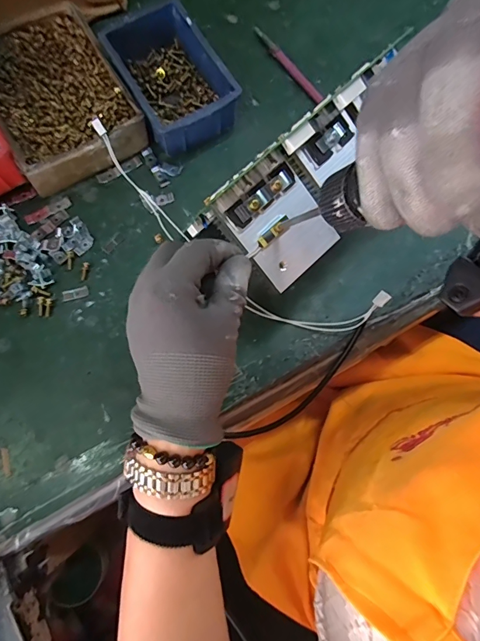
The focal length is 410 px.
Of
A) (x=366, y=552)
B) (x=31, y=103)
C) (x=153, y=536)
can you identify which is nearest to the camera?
(x=366, y=552)

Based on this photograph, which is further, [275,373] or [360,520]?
[275,373]

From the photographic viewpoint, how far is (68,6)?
432 millimetres

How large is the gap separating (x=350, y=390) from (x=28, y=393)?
394mm

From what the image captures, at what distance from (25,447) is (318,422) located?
340 mm

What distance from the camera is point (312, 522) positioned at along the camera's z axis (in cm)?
43.5

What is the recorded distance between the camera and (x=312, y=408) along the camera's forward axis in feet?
1.82

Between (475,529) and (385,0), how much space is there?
597mm

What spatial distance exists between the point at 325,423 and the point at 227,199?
1.084ft

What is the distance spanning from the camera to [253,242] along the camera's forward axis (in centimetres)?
30.8

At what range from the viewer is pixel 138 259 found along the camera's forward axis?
1.378 feet

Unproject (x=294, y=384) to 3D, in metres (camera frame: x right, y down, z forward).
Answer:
(0.052, 0.062, 0.399)

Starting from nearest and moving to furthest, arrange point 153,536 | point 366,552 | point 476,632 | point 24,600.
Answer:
point 476,632 → point 366,552 → point 153,536 → point 24,600

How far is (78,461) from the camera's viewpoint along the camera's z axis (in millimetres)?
363

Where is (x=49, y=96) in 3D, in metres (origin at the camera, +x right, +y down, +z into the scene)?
(-0.207, -0.242, 0.442)

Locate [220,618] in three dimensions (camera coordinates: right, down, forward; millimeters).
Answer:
(-15, 225, 303)

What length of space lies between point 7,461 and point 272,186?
1.083 ft

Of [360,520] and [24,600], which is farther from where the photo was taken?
[24,600]

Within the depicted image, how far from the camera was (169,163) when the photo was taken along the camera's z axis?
0.44m

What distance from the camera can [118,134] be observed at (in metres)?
0.41

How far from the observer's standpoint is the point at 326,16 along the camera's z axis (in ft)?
1.66

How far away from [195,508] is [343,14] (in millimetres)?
571

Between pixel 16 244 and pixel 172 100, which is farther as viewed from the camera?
pixel 172 100
